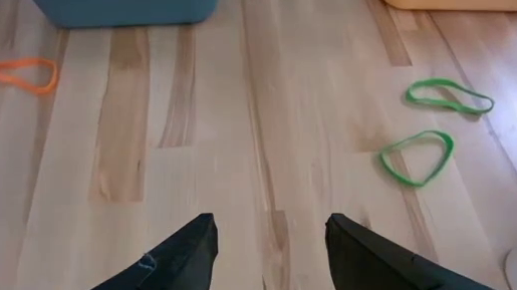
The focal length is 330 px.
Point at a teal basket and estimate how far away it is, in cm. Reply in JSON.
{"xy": [132, 12], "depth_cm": 32.6}
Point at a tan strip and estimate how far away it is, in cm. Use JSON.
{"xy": [181, 117], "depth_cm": 29.4}
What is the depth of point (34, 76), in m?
0.313
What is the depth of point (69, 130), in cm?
28.6
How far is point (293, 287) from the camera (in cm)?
22.9
